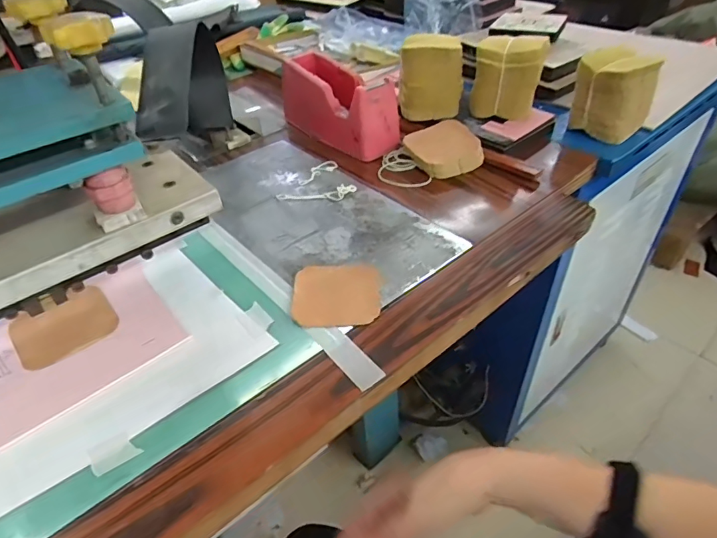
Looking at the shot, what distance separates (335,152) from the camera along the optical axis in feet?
2.118

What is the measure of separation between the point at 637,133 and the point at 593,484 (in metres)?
0.495

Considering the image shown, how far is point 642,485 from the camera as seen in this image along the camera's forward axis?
0.371 m

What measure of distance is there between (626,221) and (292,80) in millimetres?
761

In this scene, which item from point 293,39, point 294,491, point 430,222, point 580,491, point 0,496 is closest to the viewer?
point 0,496

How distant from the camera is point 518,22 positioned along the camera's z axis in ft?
2.582

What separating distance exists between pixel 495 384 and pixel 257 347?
758mm

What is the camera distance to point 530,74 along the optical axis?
59.1 centimetres

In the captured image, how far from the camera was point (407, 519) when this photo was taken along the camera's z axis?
1.259 feet

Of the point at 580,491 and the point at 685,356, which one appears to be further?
the point at 685,356

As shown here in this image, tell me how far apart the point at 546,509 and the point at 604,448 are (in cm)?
115.7

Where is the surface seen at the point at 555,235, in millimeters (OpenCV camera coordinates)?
(211, -36, 512)

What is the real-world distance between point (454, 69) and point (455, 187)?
0.168 metres

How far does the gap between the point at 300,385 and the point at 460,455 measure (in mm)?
144

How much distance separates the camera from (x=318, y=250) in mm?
497

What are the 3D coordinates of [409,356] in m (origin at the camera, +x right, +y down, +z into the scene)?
(0.043, 0.073, 0.401)

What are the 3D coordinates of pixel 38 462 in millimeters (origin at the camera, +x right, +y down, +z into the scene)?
(-221, 133, 329)

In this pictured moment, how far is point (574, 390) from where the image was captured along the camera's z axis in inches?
54.23

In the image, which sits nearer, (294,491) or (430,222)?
(430,222)

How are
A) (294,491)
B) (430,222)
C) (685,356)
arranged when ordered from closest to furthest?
1. (430,222)
2. (294,491)
3. (685,356)

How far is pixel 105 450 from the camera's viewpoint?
337 millimetres

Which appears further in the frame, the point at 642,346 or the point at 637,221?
the point at 642,346

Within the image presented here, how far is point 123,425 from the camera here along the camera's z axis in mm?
348
